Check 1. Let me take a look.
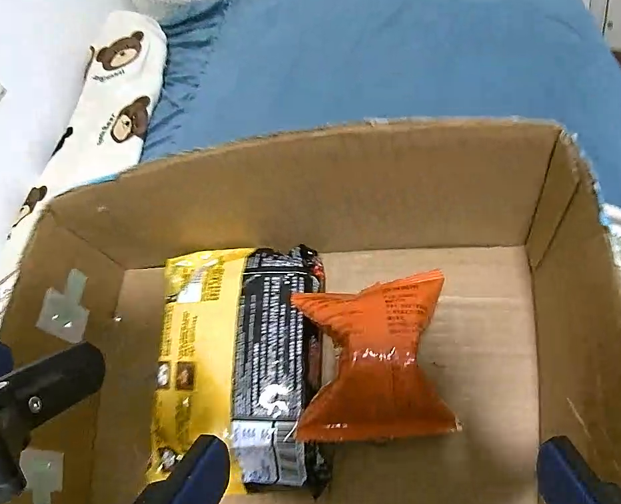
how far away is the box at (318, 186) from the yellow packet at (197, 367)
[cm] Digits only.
13.1
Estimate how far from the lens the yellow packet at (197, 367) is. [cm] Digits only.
24.0
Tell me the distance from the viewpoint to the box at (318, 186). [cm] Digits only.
22.7
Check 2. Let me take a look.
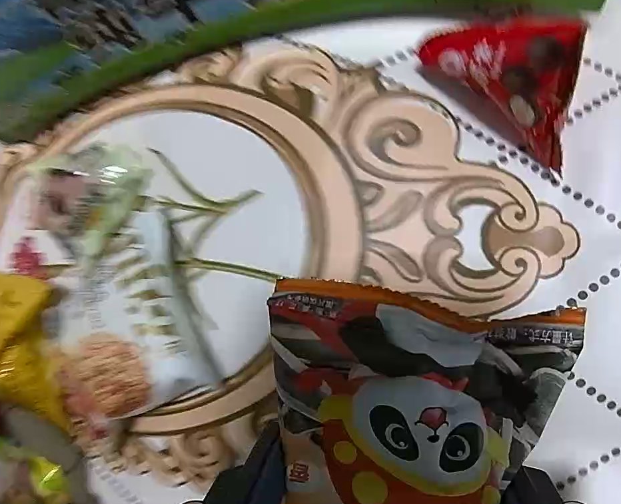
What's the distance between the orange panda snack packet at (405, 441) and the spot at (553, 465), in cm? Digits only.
5.6
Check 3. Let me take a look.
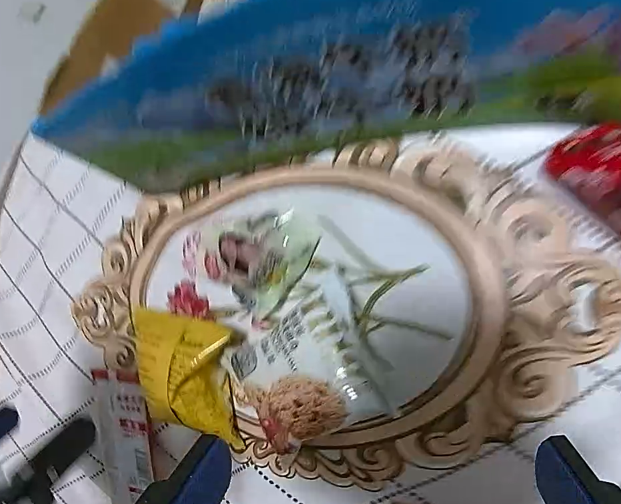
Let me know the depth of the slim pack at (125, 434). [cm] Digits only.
27.4
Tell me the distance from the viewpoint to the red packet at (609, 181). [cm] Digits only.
14.8
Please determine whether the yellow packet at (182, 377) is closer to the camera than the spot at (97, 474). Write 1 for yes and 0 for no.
1
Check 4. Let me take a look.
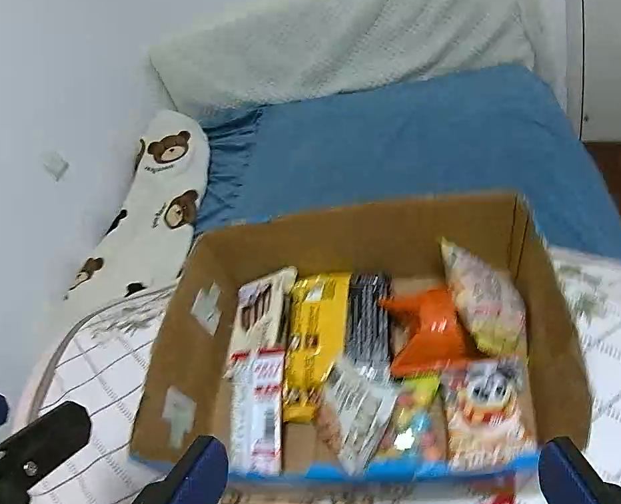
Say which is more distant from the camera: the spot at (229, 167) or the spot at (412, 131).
spot at (229, 167)
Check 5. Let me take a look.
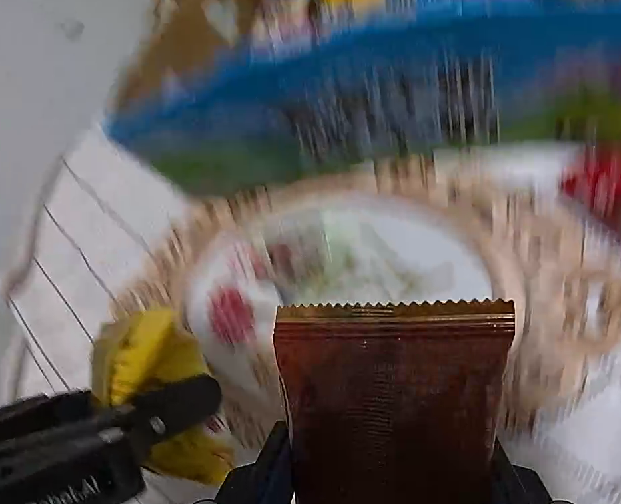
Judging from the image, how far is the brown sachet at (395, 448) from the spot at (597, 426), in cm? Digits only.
15.9
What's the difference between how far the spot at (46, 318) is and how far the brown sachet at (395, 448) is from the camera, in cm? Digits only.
32.4
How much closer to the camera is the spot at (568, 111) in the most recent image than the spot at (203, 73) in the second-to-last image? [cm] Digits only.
144.0
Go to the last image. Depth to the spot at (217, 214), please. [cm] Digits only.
32.8
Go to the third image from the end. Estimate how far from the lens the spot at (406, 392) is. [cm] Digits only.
19.0
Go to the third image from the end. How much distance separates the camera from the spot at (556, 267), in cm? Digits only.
16.6
